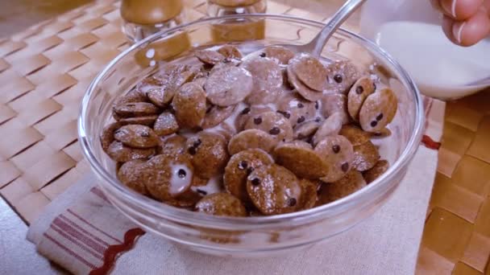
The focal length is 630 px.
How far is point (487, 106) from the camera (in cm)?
38.1
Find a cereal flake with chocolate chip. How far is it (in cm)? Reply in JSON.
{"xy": [243, 171], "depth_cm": 25.8}
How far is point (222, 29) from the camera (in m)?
0.372
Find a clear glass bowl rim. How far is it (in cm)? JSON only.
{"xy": [255, 221], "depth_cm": 23.1}
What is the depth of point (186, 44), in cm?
36.8
